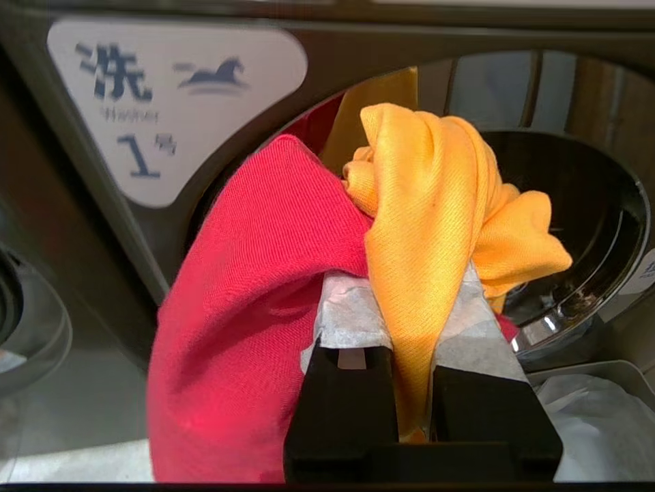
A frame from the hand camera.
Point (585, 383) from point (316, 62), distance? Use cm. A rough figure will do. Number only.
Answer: 69
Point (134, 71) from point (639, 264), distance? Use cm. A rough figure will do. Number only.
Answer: 48
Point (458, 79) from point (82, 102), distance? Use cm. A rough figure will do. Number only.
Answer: 24
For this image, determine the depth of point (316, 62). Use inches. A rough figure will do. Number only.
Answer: 11
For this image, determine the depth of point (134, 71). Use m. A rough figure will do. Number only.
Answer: 0.28
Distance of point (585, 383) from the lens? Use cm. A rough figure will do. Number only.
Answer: 69
